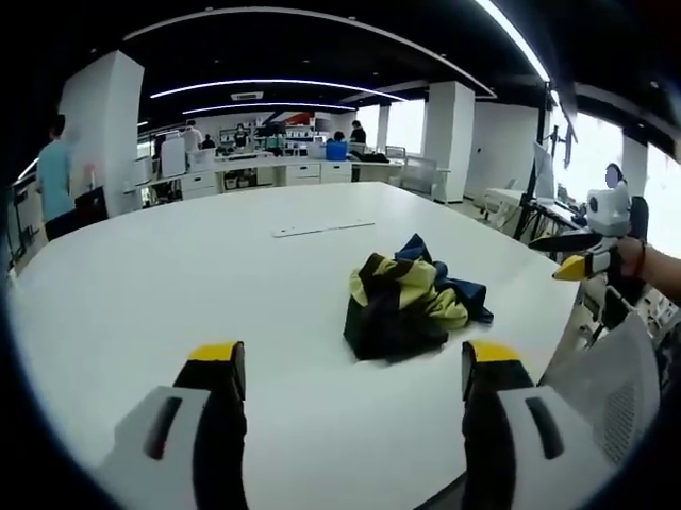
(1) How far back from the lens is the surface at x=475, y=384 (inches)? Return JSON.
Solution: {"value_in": 2.8}
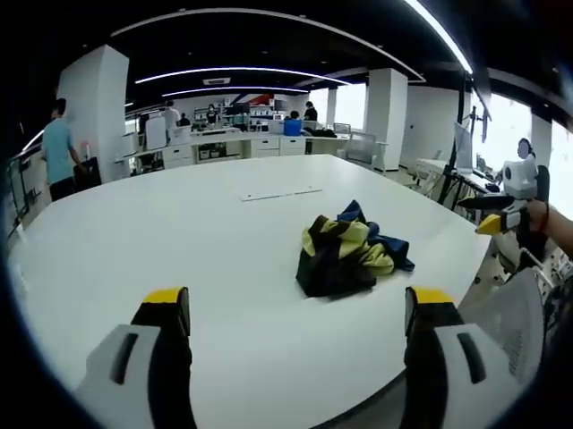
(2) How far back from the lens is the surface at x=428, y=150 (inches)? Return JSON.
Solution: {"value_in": 149.6}
